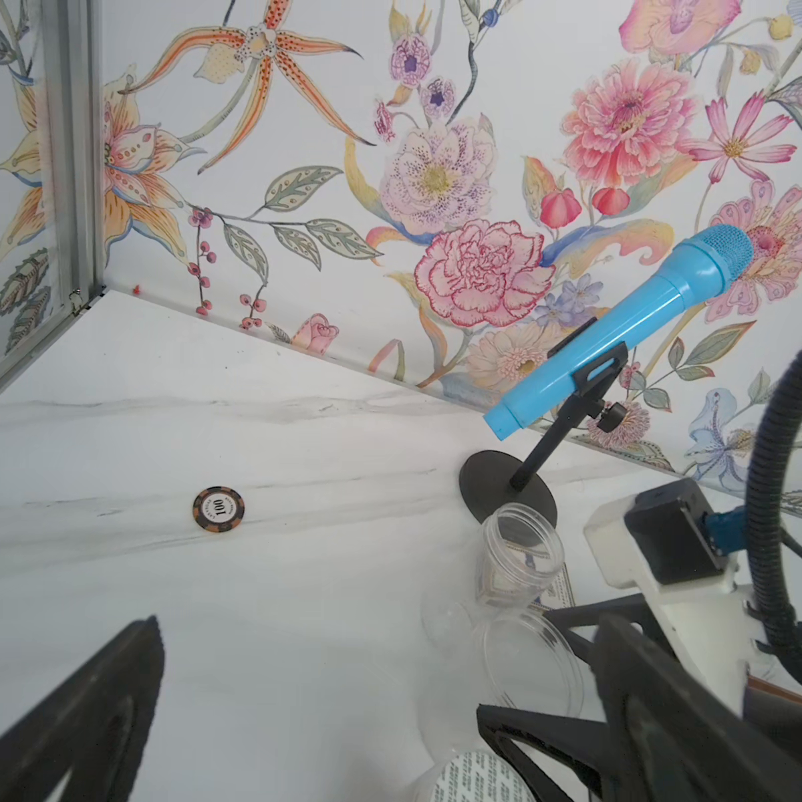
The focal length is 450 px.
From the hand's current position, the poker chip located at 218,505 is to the left.
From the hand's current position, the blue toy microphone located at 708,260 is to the right.
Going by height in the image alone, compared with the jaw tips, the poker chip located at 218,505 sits higher.
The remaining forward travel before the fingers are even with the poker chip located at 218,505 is 0.227 meters.
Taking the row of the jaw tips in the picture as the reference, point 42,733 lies below it.
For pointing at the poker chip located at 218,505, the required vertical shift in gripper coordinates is down.
